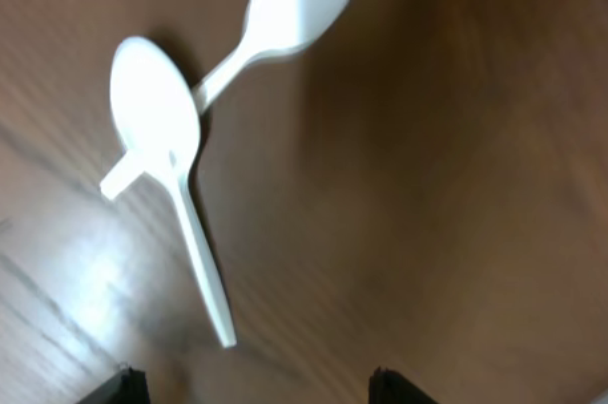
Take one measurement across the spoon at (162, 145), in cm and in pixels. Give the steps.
Physical size ≈ 13.6 cm
Edge pixels: (135, 38), (202, 298)
Size in pixels = √((202 - 135)² + (298 - 38)²) = 268 px
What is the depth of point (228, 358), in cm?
25.8
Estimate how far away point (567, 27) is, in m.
0.212
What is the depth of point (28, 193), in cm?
22.4
